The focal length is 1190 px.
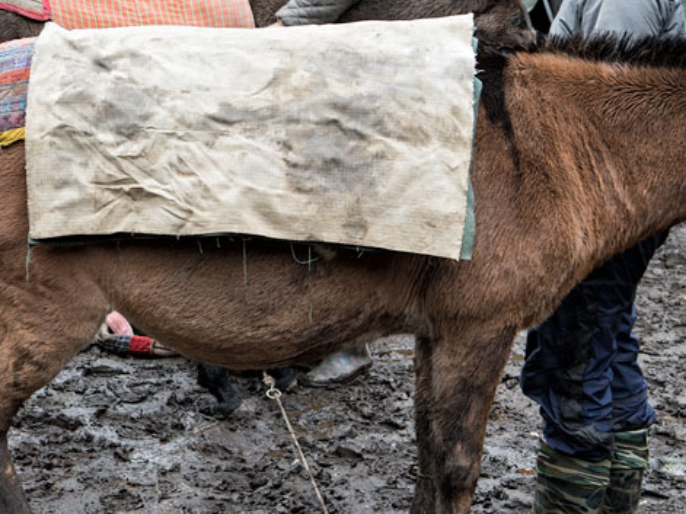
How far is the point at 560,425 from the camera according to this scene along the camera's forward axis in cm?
366

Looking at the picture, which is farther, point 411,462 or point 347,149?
point 411,462

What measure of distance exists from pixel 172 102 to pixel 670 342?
125 inches

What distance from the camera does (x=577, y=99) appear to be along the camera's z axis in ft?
10.9

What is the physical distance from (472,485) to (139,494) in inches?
48.9

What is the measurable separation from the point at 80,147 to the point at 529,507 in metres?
2.04

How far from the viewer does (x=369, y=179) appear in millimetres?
2986

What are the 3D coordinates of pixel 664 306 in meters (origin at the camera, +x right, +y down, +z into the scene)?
(1.52, 0.23, 5.82)

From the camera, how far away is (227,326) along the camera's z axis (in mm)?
3126

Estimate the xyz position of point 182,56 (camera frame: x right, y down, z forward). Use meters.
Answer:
(-0.41, -0.52, 3.03)

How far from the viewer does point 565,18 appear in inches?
145

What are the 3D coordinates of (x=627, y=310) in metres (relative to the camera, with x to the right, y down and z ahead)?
(0.85, 0.16, 3.68)

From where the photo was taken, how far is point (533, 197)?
319cm

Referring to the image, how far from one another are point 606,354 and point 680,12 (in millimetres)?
1046

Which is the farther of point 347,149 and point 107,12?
point 107,12

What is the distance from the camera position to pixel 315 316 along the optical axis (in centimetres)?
316

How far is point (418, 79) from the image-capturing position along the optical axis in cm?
302

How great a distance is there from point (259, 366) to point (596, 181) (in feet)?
3.43

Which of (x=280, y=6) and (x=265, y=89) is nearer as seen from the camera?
(x=265, y=89)

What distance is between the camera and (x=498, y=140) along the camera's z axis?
3.20 m

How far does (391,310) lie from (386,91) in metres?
0.61
